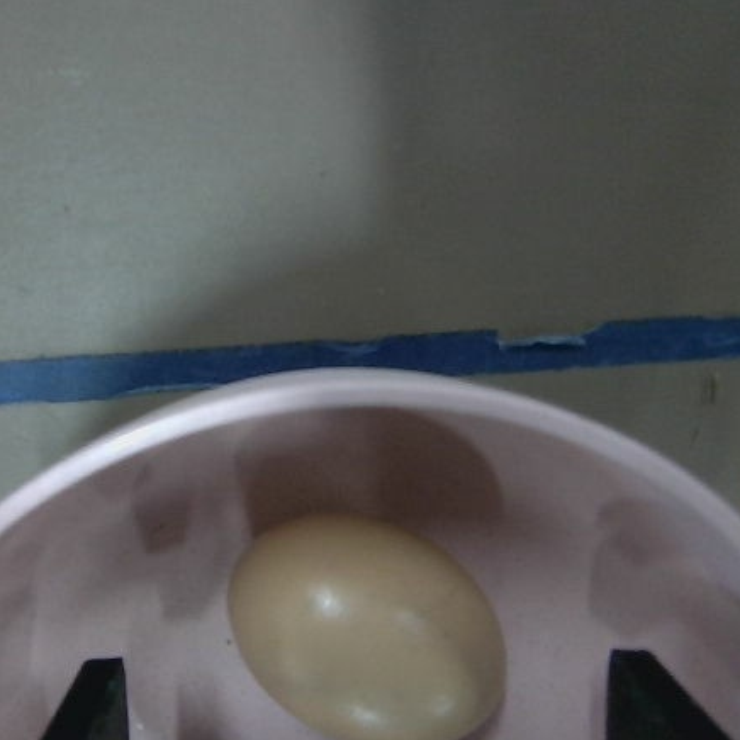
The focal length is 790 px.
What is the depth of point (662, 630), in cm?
14.9
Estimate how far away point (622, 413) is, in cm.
17.4
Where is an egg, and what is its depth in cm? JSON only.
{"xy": [367, 632], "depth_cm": 14.6}
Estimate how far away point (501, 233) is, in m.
0.16
